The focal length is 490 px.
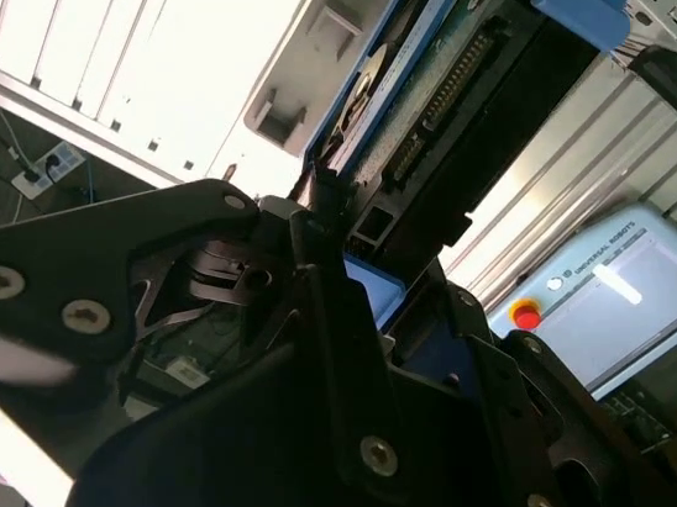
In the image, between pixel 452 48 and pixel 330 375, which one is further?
pixel 452 48

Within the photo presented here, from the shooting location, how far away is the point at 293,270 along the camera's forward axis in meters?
0.110

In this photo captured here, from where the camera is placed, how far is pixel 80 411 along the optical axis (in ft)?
0.218

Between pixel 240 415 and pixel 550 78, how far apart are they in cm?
9.2

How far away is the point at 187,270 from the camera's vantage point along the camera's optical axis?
0.104m

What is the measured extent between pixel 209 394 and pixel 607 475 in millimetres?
76

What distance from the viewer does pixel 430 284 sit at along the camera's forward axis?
0.133 m

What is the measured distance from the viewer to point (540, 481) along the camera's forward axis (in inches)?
2.96

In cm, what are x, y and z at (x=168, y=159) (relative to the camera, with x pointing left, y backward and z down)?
(17.8, -50.9, -9.8)

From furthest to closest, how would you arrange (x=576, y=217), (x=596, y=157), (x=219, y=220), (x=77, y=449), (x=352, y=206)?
(x=576, y=217)
(x=596, y=157)
(x=352, y=206)
(x=219, y=220)
(x=77, y=449)

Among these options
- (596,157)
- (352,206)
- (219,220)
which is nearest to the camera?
(219,220)

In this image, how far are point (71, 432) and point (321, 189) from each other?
0.304 feet

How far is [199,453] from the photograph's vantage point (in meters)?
0.062

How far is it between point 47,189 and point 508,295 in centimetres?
135.2

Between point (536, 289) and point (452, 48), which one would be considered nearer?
point (452, 48)

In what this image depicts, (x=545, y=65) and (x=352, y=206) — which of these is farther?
(x=352, y=206)

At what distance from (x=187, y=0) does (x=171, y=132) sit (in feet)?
0.418

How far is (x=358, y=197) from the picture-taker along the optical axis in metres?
0.129

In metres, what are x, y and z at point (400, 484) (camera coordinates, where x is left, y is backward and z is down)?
(-0.008, -0.063, 0.030)

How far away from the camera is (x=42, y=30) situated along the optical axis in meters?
0.436

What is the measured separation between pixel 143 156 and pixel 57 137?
1034 mm

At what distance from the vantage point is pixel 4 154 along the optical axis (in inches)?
53.44

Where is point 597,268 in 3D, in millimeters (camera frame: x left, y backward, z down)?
(-294, -558, 17)
